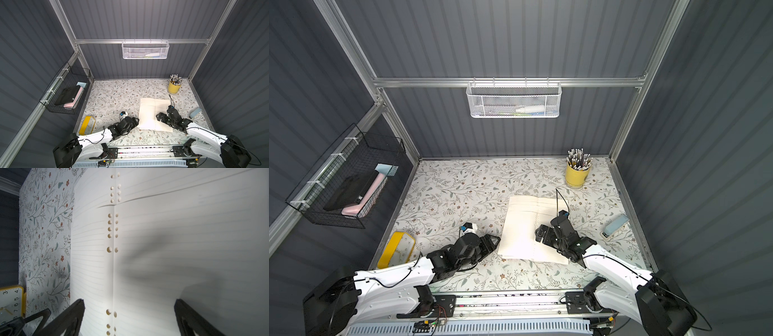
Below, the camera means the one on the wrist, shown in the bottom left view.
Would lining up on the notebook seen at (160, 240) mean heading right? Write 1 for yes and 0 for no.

1

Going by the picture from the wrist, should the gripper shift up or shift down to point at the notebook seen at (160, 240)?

up

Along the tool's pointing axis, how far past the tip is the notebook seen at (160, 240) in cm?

4.6

